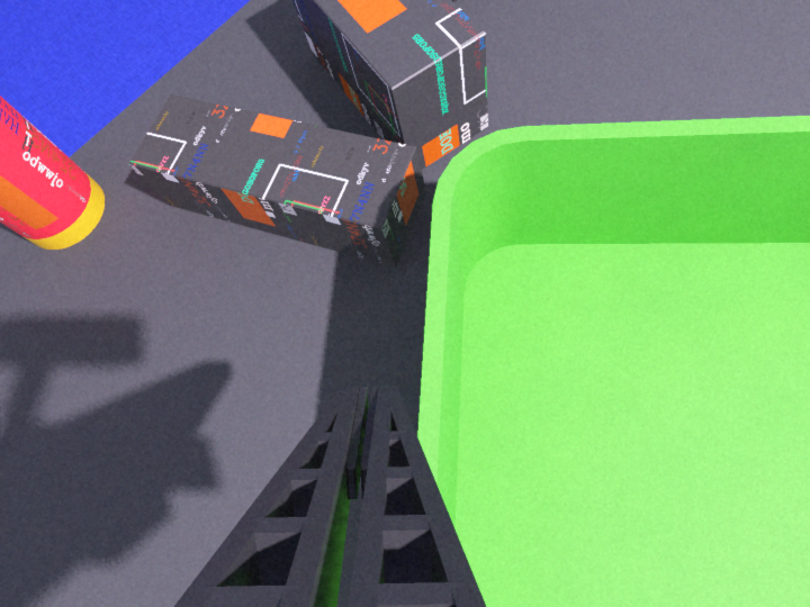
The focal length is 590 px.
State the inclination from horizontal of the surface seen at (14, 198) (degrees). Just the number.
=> 90
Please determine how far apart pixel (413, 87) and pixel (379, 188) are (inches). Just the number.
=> 2.2
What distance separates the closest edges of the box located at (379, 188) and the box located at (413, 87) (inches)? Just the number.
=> 0.4
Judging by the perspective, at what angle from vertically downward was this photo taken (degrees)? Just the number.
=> 24
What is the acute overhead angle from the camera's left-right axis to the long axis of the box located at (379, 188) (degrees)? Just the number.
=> 20
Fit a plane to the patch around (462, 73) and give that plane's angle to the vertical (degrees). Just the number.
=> 0
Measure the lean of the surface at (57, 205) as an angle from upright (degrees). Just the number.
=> 0
